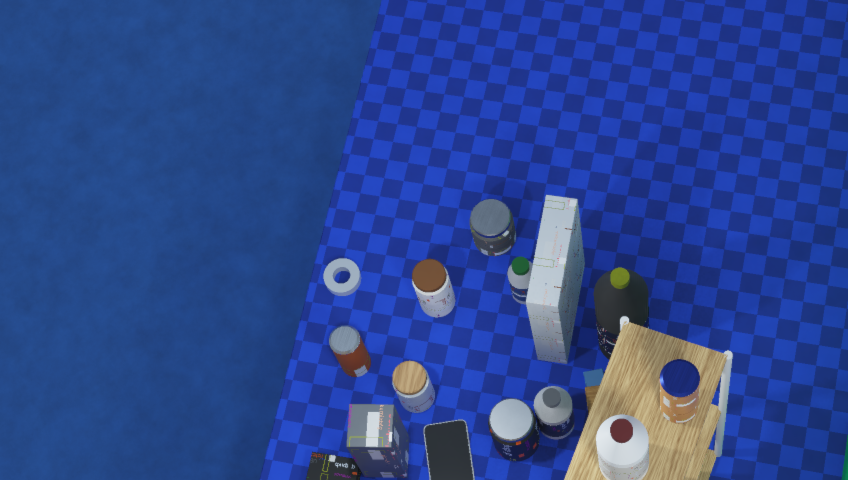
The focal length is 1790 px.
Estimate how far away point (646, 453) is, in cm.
238.2
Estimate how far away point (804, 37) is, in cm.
327.0
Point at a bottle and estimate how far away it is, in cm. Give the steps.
Location: (623, 448)
Opposite edges: (597, 447), (648, 447)
Span in the image = 648 - 597 = 51 px
Actual span ≈ 6.7 cm
Depth = focal length × actual span / span in the image = 1790 × 6.7 / 51 = 235.2 cm
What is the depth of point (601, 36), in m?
3.323
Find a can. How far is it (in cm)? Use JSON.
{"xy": [350, 350], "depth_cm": 300.9}
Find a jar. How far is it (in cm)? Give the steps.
Location: (413, 386)
Opposite edges: (396, 393), (429, 380)
Span in the image = √((429 - 396)² + (393 - 380)²) = 35 px
Actual span ≈ 6.0 cm
Depth = focal length × actual span / span in the image = 1790 × 6.0 / 35 = 306.9 cm
